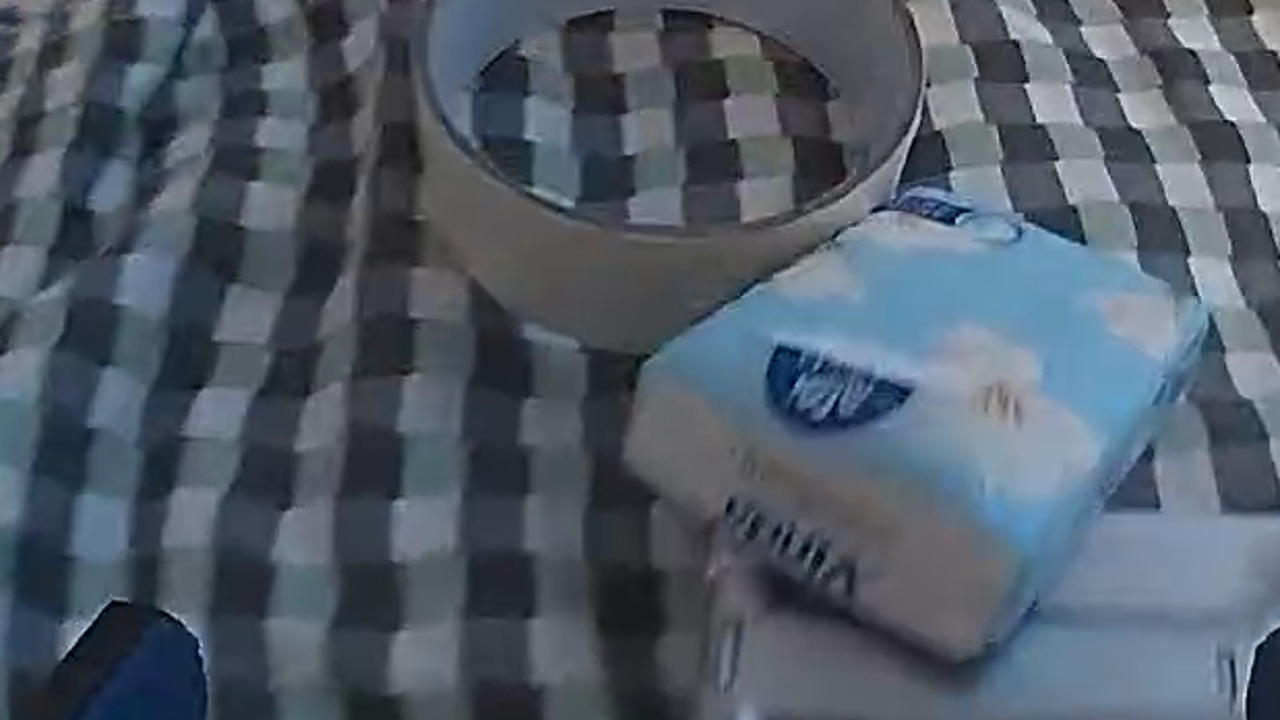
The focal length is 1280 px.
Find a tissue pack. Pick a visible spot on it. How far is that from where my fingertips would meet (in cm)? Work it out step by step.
Where the fingertips would meet: pixel (723, 589), depth ≈ 13.1 cm
Tissue pack: pixel (917, 412), depth ≈ 14.1 cm
Forward = object depth − fingertip depth = 14.1 − 13.1 = 1.0 cm
Right of the fingertips ≈ 2.2 cm
Down from the fingertips ≈ -1.7 cm
Straight-line distance = √(forward² + right² + down²) = √(1.0² + 2.2² + (-1.7)²) = 3.0 cm
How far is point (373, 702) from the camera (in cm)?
15.7
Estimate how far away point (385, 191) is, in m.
0.211
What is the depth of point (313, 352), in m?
0.192
